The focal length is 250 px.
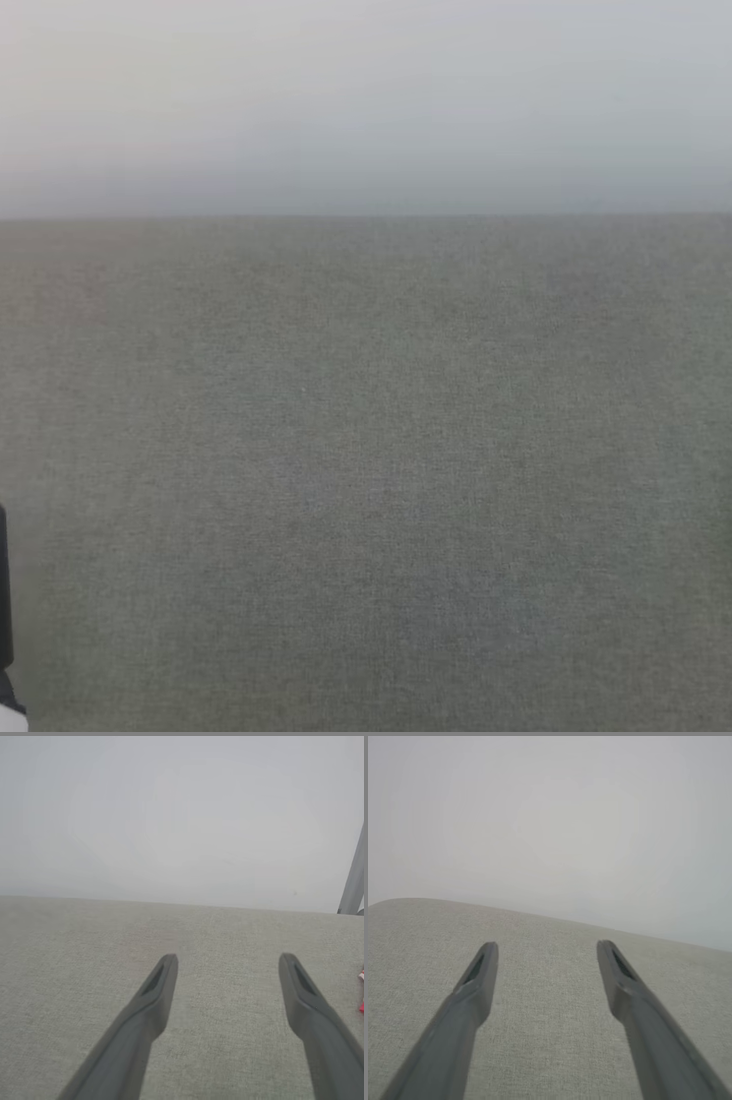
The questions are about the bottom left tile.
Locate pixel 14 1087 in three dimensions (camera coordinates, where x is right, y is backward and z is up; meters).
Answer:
(-0.129, -0.211, -0.132)

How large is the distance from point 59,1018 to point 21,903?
316 mm

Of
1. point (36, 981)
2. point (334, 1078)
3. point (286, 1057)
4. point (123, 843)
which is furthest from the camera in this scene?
point (123, 843)

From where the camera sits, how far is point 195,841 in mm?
538

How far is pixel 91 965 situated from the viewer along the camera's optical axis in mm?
312

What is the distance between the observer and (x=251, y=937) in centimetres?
32.8

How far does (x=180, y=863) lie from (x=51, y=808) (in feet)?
0.968

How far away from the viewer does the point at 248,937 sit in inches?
13.02

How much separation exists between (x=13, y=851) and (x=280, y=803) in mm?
624

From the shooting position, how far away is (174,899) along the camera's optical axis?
0.627m

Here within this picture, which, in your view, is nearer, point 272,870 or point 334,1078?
point 334,1078

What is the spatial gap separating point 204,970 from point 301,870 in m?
0.363

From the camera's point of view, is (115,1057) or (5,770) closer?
(115,1057)

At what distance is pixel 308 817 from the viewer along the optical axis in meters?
0.454

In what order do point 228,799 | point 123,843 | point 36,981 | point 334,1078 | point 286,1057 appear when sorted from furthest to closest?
point 123,843 → point 228,799 → point 36,981 → point 286,1057 → point 334,1078

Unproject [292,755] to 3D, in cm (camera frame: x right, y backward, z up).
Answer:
(19.2, -41.1, 28.6)

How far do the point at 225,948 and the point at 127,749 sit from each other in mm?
412

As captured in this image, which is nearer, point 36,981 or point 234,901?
point 36,981

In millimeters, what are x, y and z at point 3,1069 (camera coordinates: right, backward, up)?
(-146, -224, -124)

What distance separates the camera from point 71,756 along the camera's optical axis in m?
0.506

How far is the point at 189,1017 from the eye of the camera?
0.237 m

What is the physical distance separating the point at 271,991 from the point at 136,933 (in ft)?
0.644

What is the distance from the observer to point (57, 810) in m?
0.577
